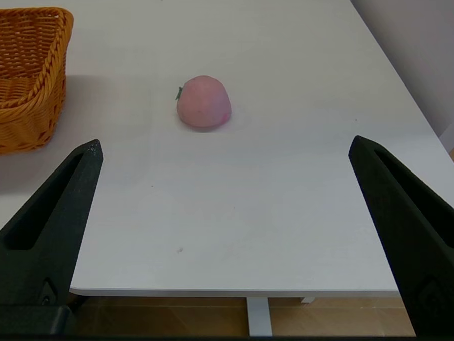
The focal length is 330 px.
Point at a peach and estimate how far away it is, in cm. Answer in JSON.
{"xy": [203, 102], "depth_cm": 38.7}
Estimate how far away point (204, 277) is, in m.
0.292
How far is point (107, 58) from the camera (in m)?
0.516
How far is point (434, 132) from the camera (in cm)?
40.6
